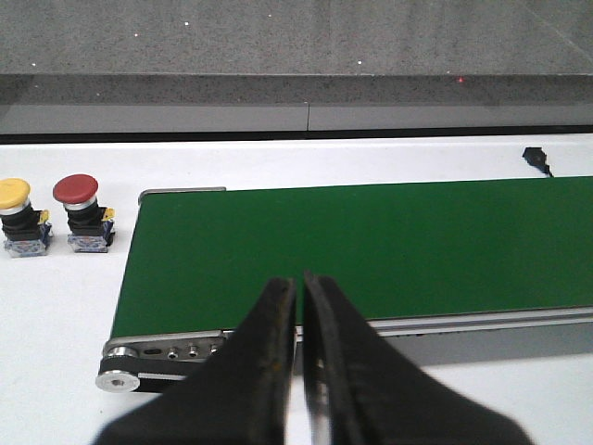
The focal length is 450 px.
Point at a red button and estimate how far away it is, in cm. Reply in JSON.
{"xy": [75, 189], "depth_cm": 41.3}
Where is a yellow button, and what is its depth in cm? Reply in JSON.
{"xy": [15, 189], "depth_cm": 41.1}
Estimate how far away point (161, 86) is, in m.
0.55
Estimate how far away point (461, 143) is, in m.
0.62
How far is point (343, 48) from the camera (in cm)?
60.6
